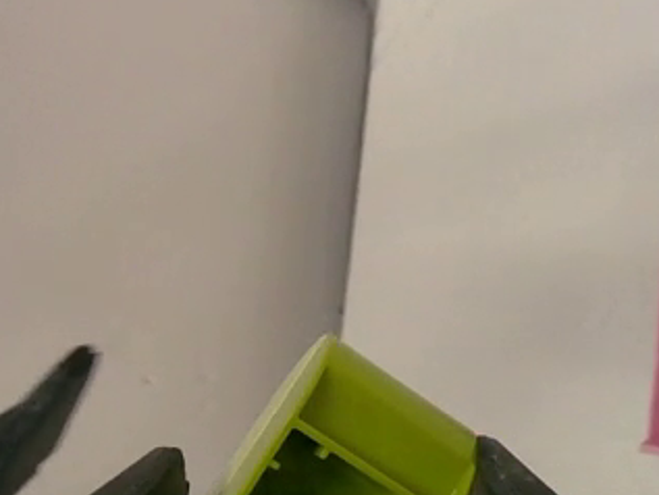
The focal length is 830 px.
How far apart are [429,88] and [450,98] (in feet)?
0.123

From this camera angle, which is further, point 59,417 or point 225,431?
point 225,431

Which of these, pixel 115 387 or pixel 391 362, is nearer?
pixel 391 362

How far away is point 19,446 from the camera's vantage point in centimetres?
21.0

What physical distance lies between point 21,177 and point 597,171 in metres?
0.498

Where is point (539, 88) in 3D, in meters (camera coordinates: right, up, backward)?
(0.154, 0.115, -0.614)

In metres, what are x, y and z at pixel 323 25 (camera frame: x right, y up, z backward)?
(-0.006, 0.238, -0.931)

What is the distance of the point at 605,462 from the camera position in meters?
0.498

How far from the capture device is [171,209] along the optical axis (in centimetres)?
82.5

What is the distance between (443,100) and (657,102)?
23.3 cm

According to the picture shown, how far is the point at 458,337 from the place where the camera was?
64.8 centimetres

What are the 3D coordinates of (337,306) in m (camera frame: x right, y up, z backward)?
(0.010, -0.067, -0.915)

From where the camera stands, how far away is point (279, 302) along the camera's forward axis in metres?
0.880

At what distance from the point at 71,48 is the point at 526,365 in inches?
19.89

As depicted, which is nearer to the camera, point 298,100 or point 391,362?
point 391,362

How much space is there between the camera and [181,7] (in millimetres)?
846

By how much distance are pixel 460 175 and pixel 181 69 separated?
320 millimetres

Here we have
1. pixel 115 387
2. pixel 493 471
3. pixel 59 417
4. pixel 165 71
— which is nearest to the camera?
pixel 493 471

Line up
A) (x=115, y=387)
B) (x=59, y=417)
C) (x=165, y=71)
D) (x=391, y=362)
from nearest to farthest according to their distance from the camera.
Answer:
(x=59, y=417), (x=391, y=362), (x=115, y=387), (x=165, y=71)

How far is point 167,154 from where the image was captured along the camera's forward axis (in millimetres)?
828

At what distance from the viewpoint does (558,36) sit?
0.606m

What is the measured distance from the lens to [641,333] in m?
0.492

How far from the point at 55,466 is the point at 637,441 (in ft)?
1.713
